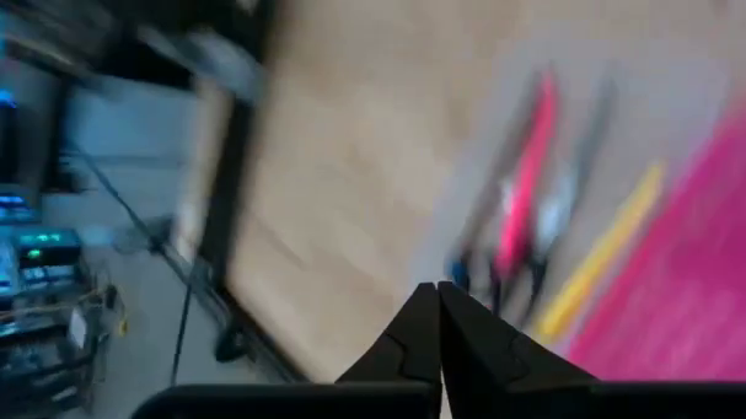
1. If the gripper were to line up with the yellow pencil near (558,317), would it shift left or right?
Right for the yellow pencil near (558,317).
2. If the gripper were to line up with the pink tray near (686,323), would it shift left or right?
Right for the pink tray near (686,323).
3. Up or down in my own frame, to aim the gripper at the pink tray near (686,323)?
It's down.
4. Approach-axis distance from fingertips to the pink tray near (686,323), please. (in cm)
Around 10.4 cm forward.
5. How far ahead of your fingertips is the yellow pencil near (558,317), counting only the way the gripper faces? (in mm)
146 mm in the pointing direction.
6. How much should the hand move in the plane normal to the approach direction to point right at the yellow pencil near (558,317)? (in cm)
You'd move 10.4 cm right and 10.2 cm down.
